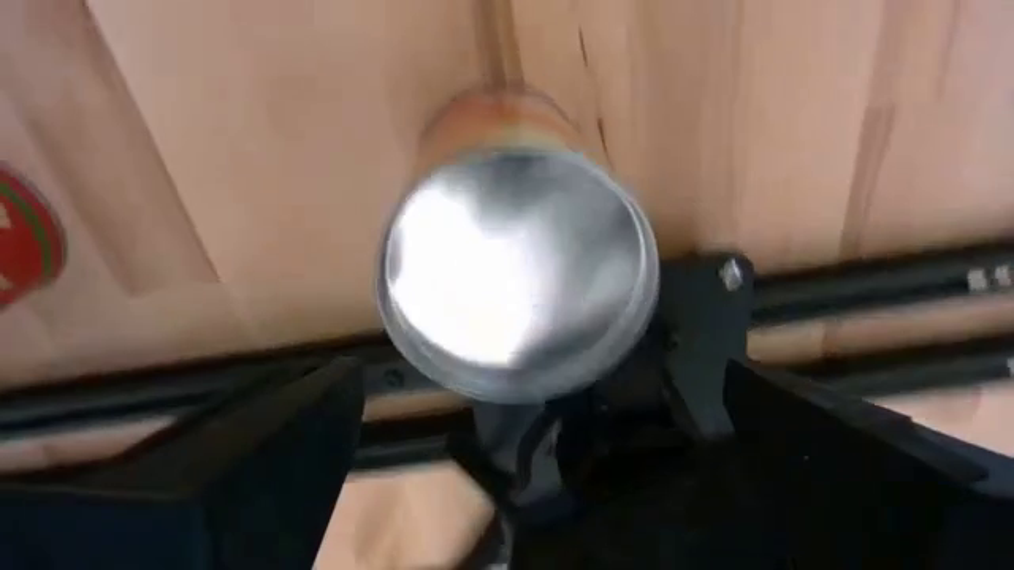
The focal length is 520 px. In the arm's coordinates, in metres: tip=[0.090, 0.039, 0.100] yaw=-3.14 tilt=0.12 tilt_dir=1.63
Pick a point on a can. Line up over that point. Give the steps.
Can: at (34, 244)
Where the gripper would land: (525, 202)
Offset right in the image ≈ -0.197 m
Offset up in the image ≈ -0.013 m
Image right, in the arm's axes = (cos(yaw), sin(yaw)) = (cos(-3.14), sin(-3.14)) = (-1.000, -0.002)
Image up, in the arm's axes = (-sin(yaw), cos(yaw)) = (0.002, -1.000)
Move = offset right × image right + offset up × image up = -0.197 × (-1.000, -0.002) + (-0.013) × (0.002, -1.000) = (0.197, 0.013) m
New position = tip + move = (0.090, 0.039) + (0.197, 0.013) = (0.287, 0.052) m
Distance to move = √(0.197² + 0.013²) = 0.197 m
Lined up before the move (within 0.02 m)? 0.197 ≥ 0.02, so no
